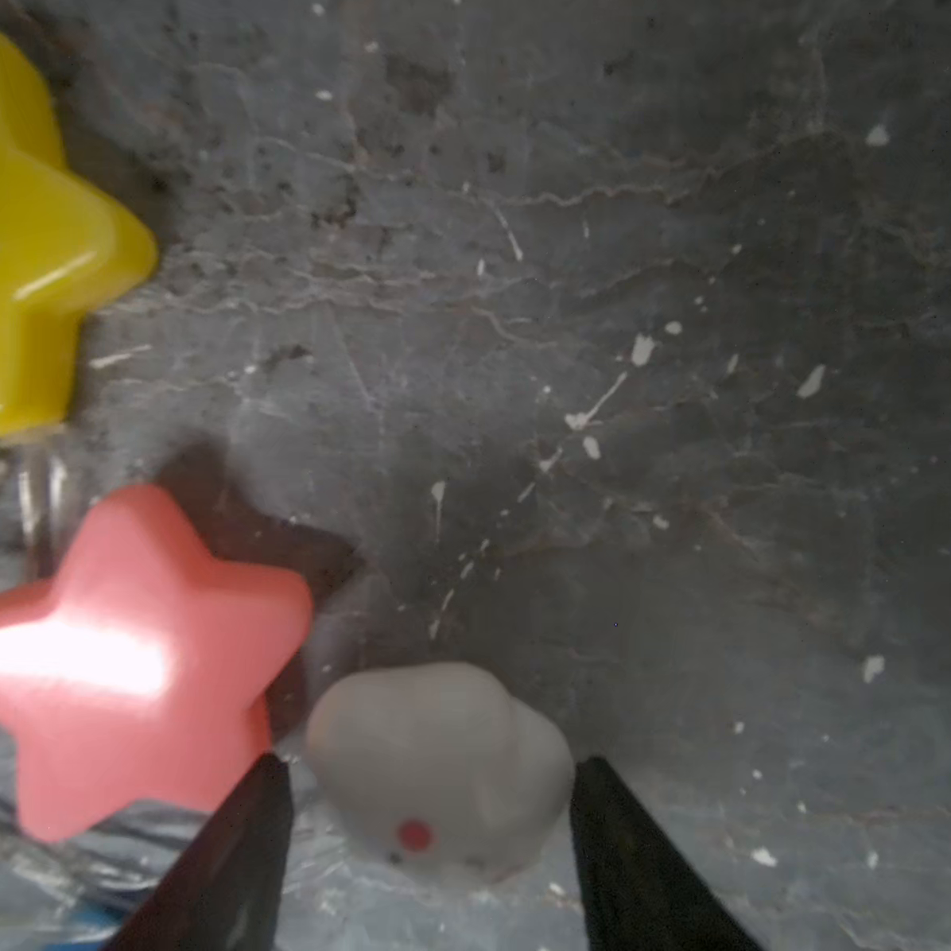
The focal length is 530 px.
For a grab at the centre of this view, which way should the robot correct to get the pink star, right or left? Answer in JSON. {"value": "left"}
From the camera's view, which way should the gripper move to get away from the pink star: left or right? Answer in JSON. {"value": "right"}
